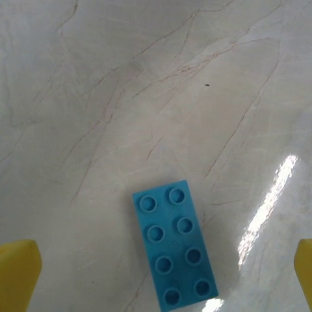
<question>What is the Euclidean distance from the gripper fingertips to the brick near (175, 243), in cm? Just the number.</question>
<answer>4.4</answer>
